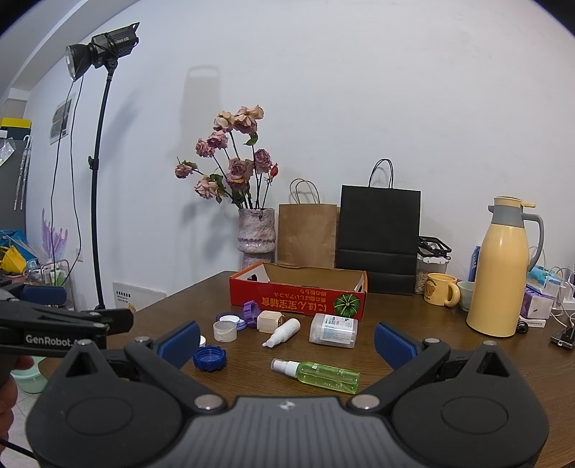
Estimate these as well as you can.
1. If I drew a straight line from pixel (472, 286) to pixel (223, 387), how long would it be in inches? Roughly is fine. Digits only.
29
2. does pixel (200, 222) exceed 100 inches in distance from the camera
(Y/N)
N
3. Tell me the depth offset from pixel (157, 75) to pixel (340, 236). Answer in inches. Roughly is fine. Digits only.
-7
